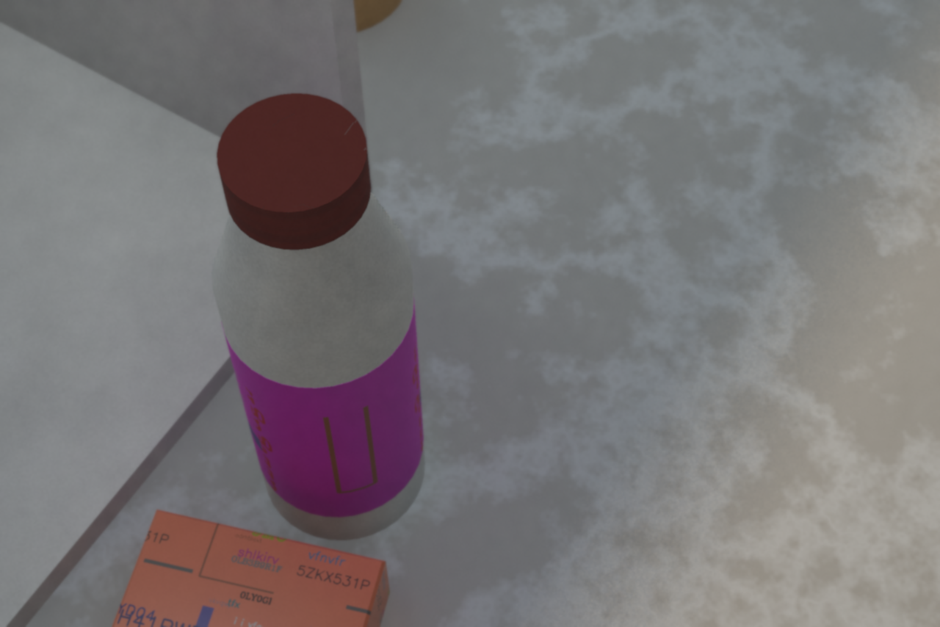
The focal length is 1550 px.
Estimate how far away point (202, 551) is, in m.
0.391
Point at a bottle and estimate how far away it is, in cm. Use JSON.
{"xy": [319, 318], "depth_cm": 32.7}
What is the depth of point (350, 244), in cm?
32.0
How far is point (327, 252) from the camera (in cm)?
31.8
